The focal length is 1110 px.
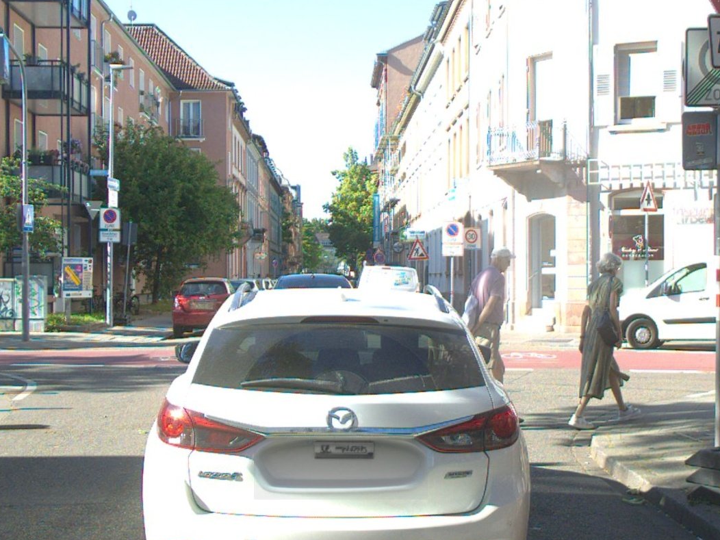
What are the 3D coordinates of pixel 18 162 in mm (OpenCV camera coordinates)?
(-10273, -3068, 33419)

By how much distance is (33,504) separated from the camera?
7.64m

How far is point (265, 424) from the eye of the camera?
450cm

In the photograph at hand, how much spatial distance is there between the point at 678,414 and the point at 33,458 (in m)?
6.56

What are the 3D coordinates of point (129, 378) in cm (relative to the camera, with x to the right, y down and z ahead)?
(-334, 149, 1602)

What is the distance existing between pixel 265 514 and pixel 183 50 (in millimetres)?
69908

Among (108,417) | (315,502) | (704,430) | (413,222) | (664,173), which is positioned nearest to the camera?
(315,502)

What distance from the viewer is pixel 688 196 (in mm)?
27620

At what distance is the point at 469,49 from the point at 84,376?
28.4 metres

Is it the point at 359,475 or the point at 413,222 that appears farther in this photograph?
the point at 413,222

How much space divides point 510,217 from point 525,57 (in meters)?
4.15

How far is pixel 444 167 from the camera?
49686mm

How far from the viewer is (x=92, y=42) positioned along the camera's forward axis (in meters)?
46.6

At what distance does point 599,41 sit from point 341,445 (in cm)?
2547

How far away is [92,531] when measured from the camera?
6.83m

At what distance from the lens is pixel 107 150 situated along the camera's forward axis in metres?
43.2

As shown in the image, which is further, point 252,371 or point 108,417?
point 108,417

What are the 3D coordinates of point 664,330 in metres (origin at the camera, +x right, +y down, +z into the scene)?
(6.29, 1.20, 22.74)

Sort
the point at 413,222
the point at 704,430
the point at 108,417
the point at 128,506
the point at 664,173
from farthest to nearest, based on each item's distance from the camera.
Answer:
the point at 413,222 → the point at 664,173 → the point at 108,417 → the point at 704,430 → the point at 128,506

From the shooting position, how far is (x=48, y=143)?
38.7 meters

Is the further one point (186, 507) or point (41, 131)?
point (41, 131)

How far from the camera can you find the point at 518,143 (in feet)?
98.5

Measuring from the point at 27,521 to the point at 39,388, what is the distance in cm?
759
